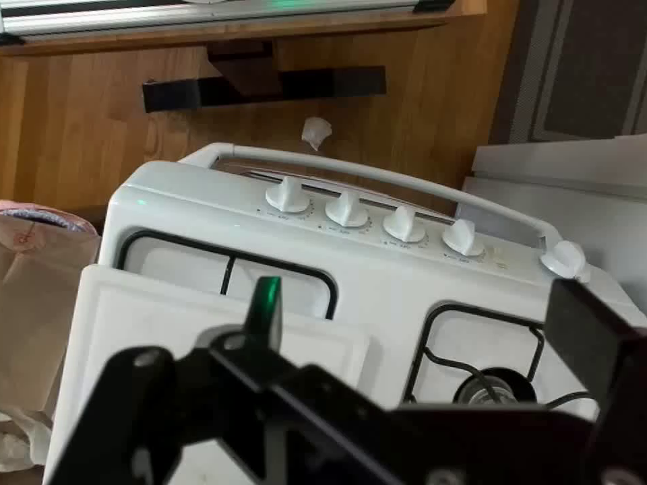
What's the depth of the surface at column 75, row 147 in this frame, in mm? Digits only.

1186

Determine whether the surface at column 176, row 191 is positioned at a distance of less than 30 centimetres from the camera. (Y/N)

N

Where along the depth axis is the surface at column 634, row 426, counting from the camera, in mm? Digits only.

82

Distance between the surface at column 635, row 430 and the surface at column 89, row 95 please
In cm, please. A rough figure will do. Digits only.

130

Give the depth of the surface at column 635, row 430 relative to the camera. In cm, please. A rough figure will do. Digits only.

8

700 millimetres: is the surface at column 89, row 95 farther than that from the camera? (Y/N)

Y

